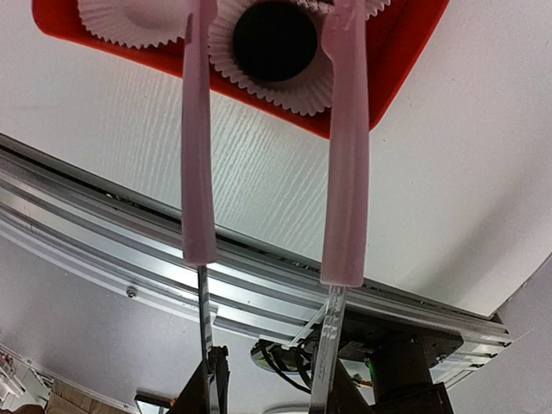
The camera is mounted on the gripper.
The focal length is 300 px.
In the end effector's own frame, reaching the dark cookie @ 274,39 takes a move of 0.2 in right, 4.2 in up and 4.2 in forward.
In the end effector's own frame, reaching the paper cup @ 294,100 takes a move of 0.6 in right, 2.8 in up and 4.0 in forward.
